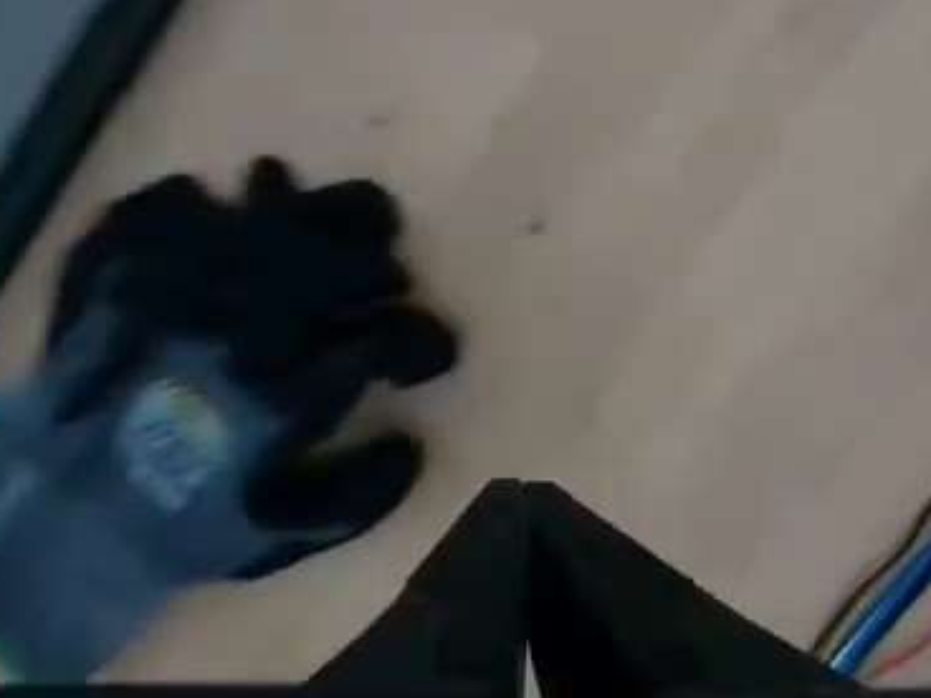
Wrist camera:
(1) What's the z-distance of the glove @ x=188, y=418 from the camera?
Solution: 30.1cm
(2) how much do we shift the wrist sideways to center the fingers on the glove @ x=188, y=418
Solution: left by 10.9cm
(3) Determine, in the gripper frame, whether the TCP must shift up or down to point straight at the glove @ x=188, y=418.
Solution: down
